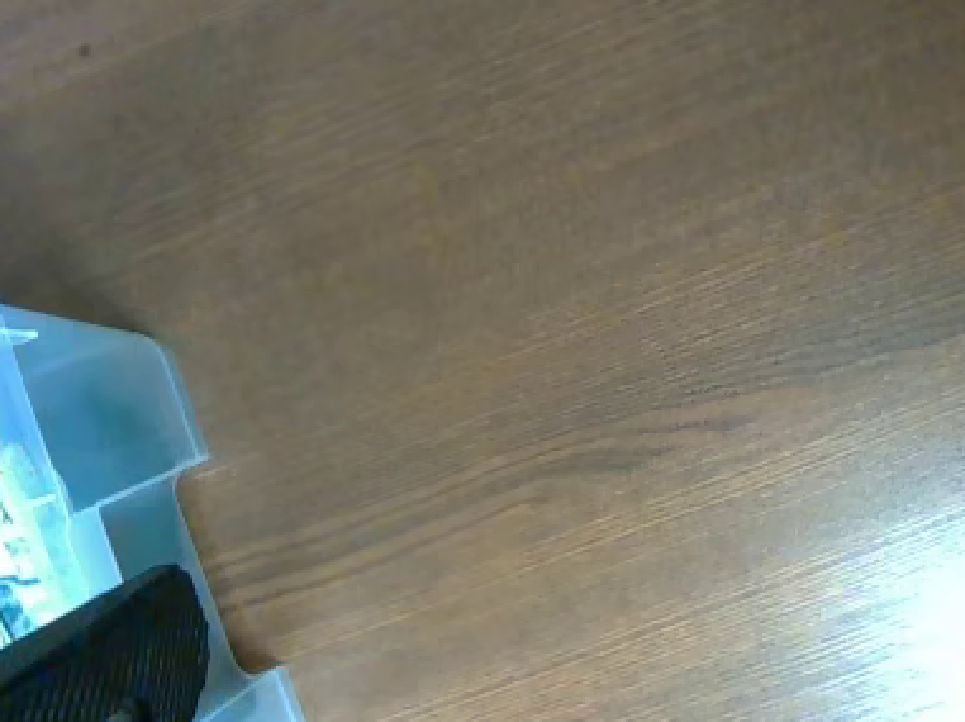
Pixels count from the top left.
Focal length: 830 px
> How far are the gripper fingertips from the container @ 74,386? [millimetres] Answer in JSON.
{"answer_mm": 276}
